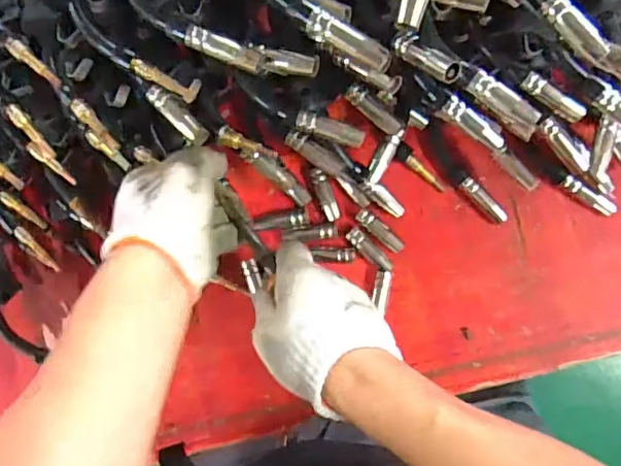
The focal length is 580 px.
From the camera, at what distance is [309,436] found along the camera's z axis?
0.493 m

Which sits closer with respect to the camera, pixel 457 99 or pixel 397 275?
pixel 457 99

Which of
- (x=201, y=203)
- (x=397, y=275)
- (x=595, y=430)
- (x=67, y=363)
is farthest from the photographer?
(x=595, y=430)

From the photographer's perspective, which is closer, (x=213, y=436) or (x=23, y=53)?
(x=23, y=53)

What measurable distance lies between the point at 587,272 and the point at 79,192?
49.4 cm

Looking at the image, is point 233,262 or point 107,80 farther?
point 233,262

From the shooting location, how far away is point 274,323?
0.417 meters

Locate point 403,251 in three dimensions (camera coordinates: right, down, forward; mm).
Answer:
(88, 17, 548)

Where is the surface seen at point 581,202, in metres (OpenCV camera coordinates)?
(0.251, -0.028, 0.536)

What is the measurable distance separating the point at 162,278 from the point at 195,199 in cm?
6.0

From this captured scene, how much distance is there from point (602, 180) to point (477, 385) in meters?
0.218

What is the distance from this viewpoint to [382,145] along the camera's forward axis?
0.512m

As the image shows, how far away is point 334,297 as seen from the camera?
41.7 centimetres

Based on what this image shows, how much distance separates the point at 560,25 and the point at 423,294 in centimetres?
26.2

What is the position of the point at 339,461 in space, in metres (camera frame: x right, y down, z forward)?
(0.022, 0.175, 0.444)

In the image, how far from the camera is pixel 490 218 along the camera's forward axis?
1.787 ft

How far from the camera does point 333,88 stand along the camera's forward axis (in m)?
0.490

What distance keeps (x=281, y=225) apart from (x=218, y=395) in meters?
0.179

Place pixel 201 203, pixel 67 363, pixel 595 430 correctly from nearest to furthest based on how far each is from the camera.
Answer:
pixel 67 363, pixel 201 203, pixel 595 430

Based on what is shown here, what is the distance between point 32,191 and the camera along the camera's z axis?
58.1 centimetres

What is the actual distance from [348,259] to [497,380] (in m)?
0.183

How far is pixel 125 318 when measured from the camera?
0.333 meters

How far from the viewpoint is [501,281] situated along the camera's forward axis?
54.5 centimetres
